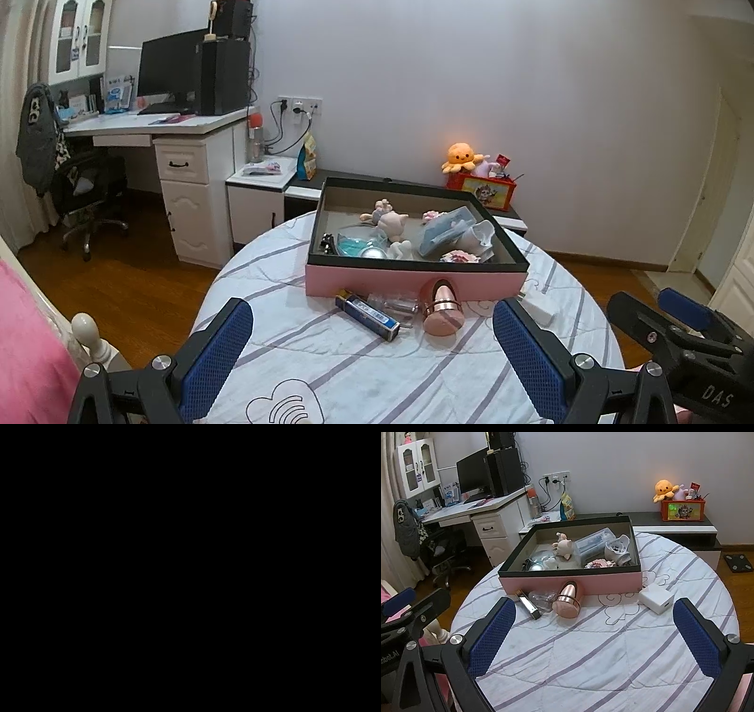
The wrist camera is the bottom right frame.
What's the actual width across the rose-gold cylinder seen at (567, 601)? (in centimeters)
4.2

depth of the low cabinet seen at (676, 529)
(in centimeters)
117.4

